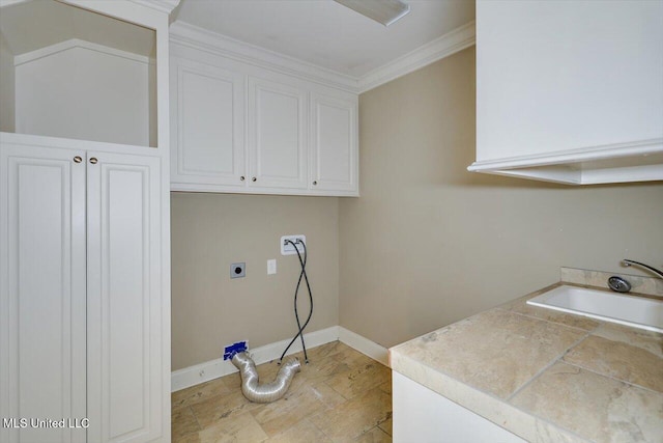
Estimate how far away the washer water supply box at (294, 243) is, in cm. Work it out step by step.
Edge pixels: (280, 245), (305, 245)
Actual size ≈ 21.9 cm
Size in pixels = 305 − 280 = 25 px
Focal length ≈ 310 px
Distance = focal length × actual size ÷ size in pixels = 310 × 21.9 ÷ 25 = 271.6 cm
